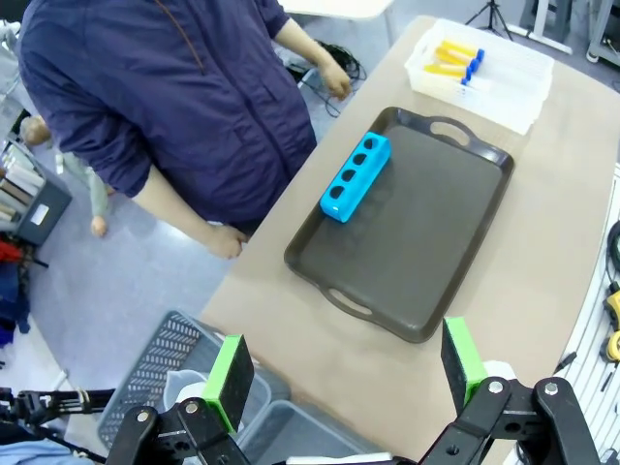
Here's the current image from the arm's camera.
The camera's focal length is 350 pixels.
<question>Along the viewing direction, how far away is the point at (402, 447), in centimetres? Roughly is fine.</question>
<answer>Looks like 47 cm.</answer>
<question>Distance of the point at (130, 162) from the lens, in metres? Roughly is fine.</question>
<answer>About 0.55 m from the camera.</answer>
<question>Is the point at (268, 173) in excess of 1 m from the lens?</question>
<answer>no</answer>
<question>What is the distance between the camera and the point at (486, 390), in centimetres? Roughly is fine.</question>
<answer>The camera is 8 cm from the point at (486, 390).</answer>
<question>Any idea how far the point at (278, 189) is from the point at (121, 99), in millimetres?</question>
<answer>My estimate is 402 mm.</answer>
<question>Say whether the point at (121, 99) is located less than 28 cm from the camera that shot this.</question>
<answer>no</answer>
